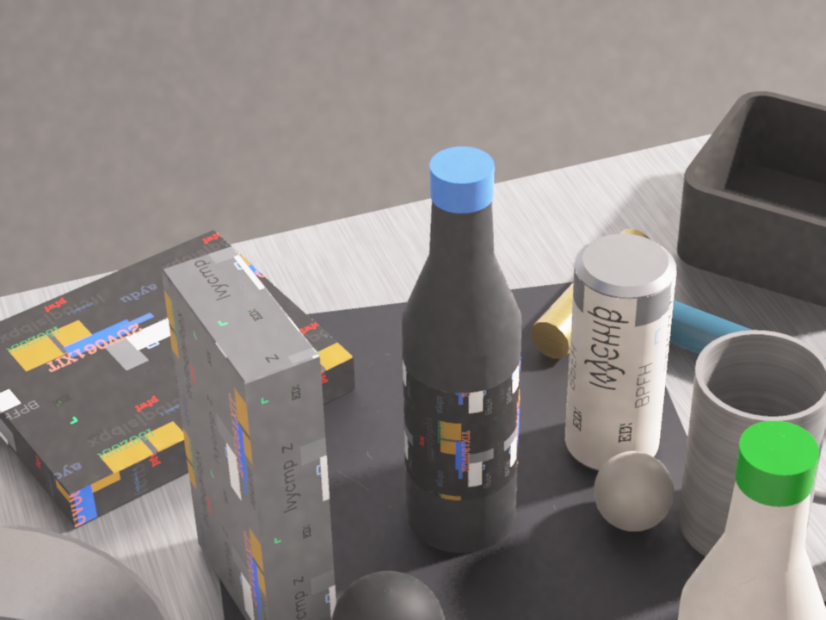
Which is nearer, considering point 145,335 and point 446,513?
point 446,513

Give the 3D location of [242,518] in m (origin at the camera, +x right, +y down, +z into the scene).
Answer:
(-0.082, 0.100, 0.845)

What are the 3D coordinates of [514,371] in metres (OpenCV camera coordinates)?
(0.051, 0.031, 0.878)

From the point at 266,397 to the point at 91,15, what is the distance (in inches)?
98.07

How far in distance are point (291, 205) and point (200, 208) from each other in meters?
0.138

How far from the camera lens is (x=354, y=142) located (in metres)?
2.818

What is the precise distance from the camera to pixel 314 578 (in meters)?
0.863

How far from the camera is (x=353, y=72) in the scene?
2.982 m

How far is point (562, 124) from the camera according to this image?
9.349 ft

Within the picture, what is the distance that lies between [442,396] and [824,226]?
1.041ft

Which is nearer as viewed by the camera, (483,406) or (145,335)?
(483,406)

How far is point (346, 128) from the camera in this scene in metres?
2.850

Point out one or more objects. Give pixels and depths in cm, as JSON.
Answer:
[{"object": "ball", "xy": [633, 491], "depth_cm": 92.3}, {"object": "can", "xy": [618, 347], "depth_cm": 92.1}]

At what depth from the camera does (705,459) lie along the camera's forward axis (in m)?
0.898

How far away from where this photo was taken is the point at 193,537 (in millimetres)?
953

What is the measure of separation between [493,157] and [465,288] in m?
1.956

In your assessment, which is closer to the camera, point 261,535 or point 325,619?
point 261,535

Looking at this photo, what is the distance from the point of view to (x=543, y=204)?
1.186 meters
